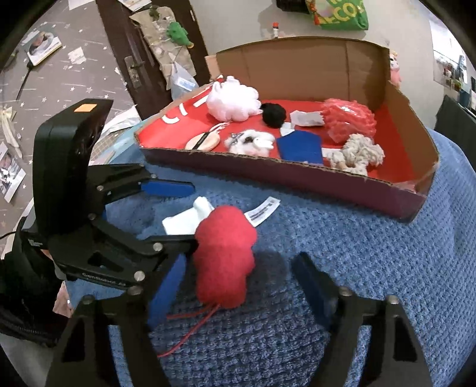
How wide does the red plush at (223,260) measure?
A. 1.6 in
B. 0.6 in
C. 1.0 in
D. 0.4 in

A

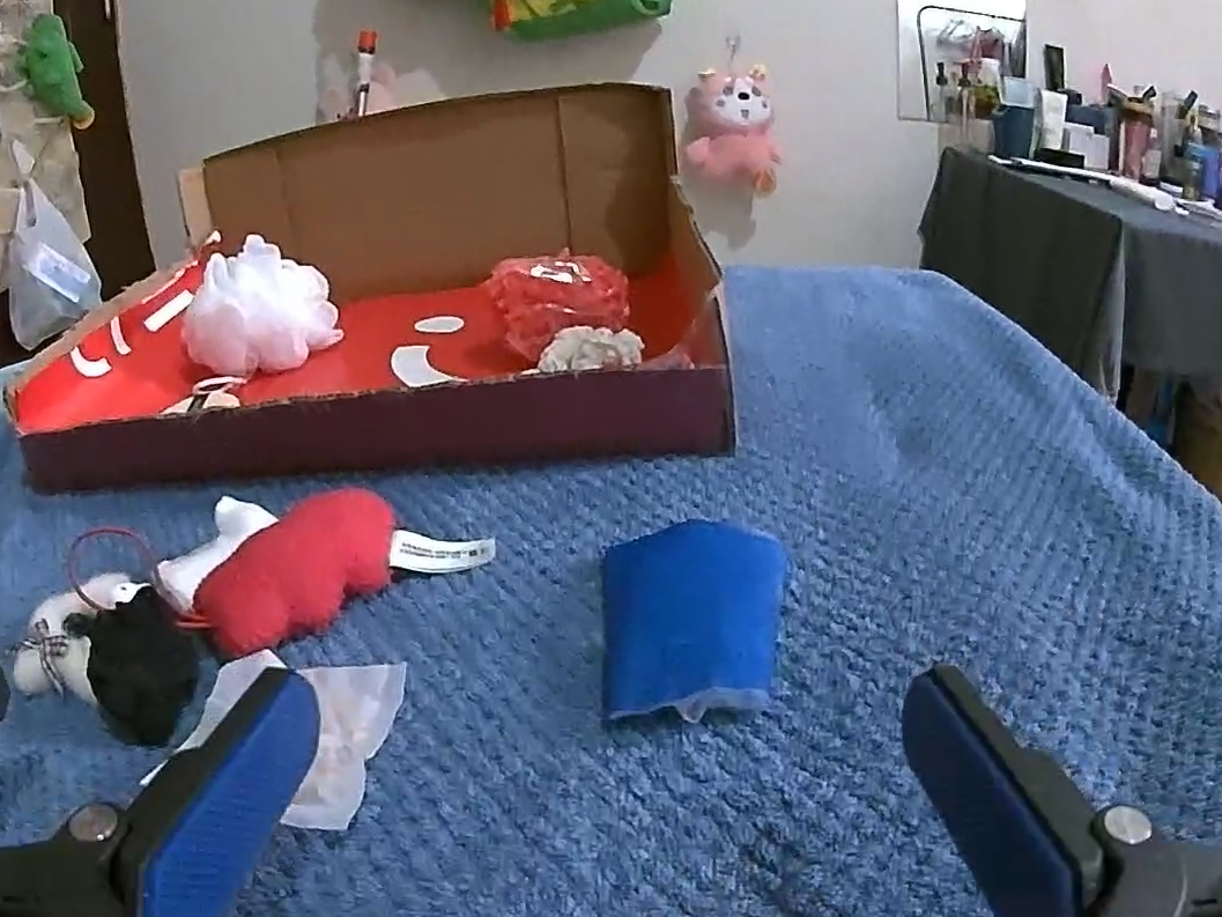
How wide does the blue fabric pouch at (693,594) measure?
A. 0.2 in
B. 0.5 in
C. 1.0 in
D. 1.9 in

D

